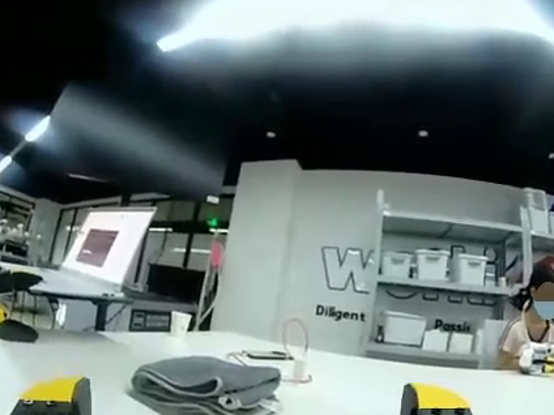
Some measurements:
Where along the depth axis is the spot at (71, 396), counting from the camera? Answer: Looks like 0.06 meters.
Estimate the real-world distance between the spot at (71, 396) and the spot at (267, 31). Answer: Around 2.26 meters, point to point.
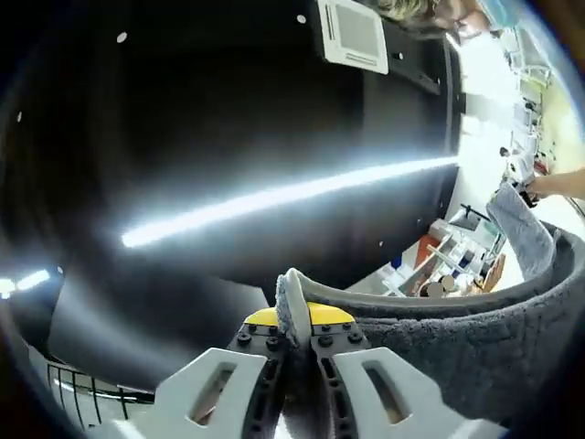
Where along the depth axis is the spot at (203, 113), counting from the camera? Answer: Looks like 1.24 meters.
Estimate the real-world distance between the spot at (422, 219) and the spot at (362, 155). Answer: Around 2.75 meters, point to point.
